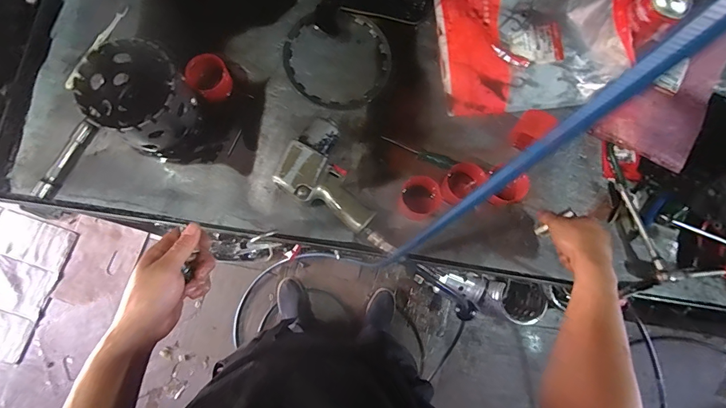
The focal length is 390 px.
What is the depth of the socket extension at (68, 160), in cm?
66.7
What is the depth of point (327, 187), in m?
0.60
